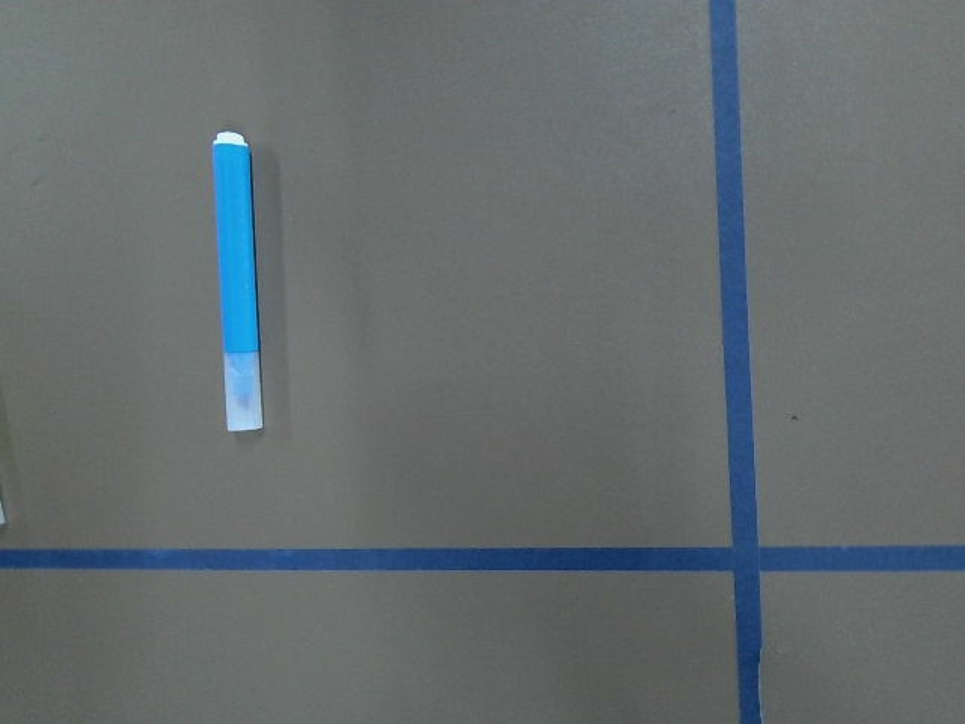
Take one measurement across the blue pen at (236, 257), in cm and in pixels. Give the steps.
Real span: about 13.4 cm
Endpoints: (230, 131), (245, 429)
Apparent span = sqrt((245 - 230)^2 + (429 - 131)^2) = 298 px
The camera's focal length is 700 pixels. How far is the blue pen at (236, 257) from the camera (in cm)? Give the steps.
Depth = focal length * real span / apparent span = 700 * 13.4 / 298 = 31.5 cm
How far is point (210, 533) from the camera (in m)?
0.330
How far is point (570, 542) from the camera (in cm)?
29.9
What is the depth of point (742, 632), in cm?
28.6
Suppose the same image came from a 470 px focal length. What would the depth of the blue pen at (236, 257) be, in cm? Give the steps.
Depth = focal length * real span / apparent span = 470 * 13.4 / 298 = 21.1 cm
